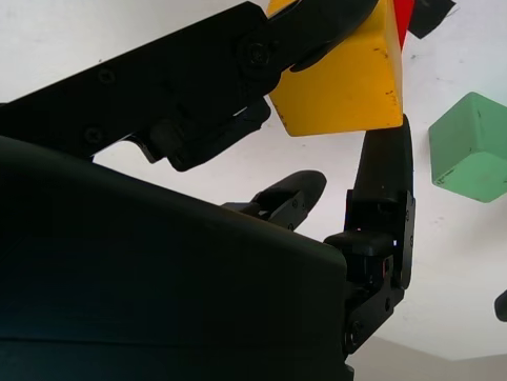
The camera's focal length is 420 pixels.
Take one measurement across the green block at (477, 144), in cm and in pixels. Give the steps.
True size ≈ 7.3 cm
Edges: (465, 95), (491, 201)
Size in the image = √((491 - 465)² + (201 - 95)²) = 109 px
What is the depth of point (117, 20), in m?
0.263
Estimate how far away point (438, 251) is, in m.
0.466
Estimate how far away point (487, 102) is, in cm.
26.8
